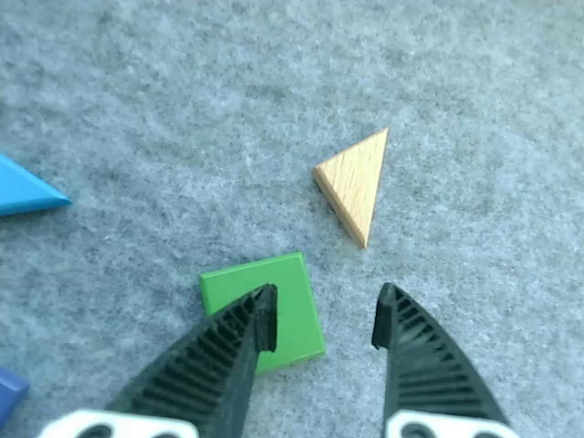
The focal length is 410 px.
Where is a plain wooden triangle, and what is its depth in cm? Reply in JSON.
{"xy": [348, 178], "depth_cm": 14.9}
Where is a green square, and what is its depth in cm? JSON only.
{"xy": [301, 341], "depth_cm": 13.6}
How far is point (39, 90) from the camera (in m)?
0.14
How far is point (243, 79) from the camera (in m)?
0.16
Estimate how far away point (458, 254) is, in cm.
16.3
